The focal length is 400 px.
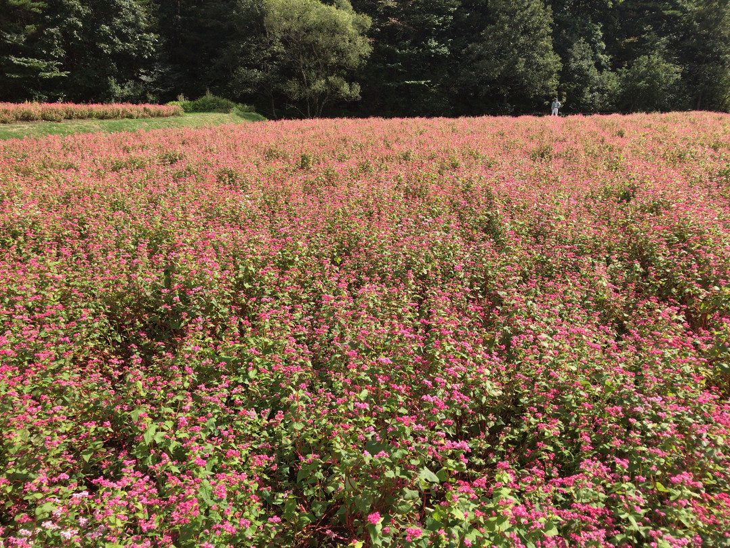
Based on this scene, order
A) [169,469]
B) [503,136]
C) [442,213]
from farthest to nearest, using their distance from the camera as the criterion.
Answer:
[503,136] → [442,213] → [169,469]

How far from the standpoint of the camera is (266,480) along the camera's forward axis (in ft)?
12.1

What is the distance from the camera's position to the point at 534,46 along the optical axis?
37.1 metres

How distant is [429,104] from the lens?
42145mm

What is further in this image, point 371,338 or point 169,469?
point 371,338

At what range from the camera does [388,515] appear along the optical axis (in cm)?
284

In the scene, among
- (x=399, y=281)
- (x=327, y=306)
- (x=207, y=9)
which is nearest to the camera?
(x=327, y=306)

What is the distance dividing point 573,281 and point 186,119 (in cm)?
2497

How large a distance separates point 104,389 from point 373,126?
1659 centimetres

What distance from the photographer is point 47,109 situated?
68.2 ft

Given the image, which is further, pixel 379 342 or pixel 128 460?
pixel 379 342

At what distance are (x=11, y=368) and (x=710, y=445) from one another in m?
5.69

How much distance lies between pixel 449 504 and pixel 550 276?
4482 millimetres

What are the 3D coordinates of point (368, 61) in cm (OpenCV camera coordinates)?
(39, -2343, 4459)

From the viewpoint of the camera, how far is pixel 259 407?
13.0 feet

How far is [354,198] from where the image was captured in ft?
27.9

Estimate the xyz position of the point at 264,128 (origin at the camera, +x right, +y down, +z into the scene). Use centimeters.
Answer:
(-459, -667, 1855)

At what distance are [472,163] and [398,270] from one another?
7003mm

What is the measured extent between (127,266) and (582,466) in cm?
577

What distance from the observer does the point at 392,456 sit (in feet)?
9.12

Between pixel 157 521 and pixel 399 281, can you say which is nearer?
pixel 157 521

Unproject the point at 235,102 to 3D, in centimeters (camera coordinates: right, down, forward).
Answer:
(-1220, -1615, 3817)

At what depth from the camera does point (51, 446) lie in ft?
9.93
